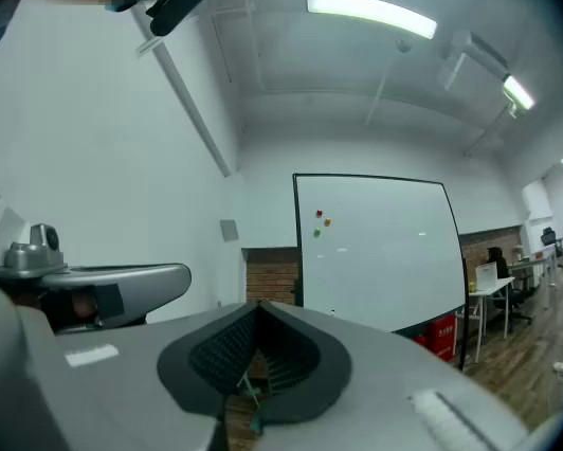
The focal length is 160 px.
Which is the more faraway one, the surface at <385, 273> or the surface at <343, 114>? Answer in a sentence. The surface at <343, 114> is the farther one.
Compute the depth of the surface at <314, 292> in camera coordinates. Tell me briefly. Looks like 0.71m.
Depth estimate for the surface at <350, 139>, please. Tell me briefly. Roughly 1.89m from the viewpoint.
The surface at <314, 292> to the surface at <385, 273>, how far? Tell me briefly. Approximately 0.39m.
